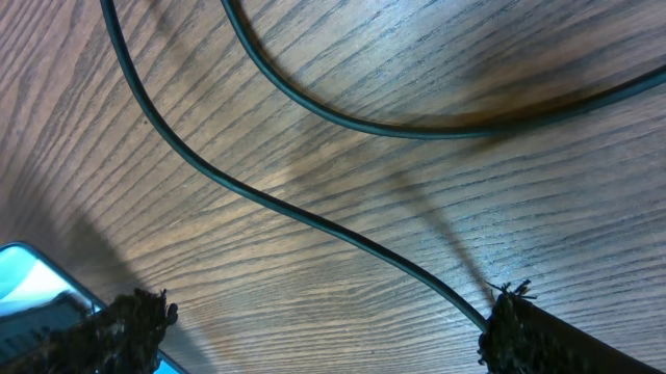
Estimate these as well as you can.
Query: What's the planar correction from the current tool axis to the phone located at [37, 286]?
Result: Left 0.184 meters; down 0.074 meters.
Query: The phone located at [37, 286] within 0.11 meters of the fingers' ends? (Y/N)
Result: N.
